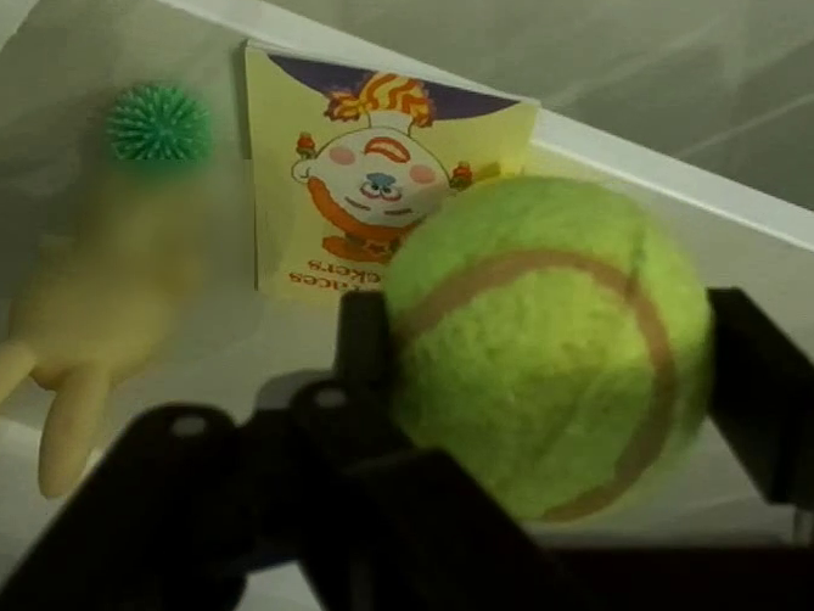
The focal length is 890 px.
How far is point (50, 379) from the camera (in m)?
0.32
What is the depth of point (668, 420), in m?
0.14
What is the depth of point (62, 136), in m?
0.37
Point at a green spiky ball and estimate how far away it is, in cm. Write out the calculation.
Pixel: (160, 119)
Edge pixels: (105, 129), (209, 129)
Size in the image = 209 − 105 = 104 px
True size ≈ 3.7 cm
Distance = focal length × true size ÷ size in the image = 890 × 3.7 ÷ 104 = 31.7 cm
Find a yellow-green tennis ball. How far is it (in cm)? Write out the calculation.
Pixel: (543, 290)
Edge pixels: (540, 177), (561, 520)
Size in the image = √((561 − 540)² + (520 − 177)²) = 344 px
True size ≈ 5.7 cm
Distance = focal length × true size ÷ size in the image = 890 × 5.7 ÷ 344 = 14.7 cm
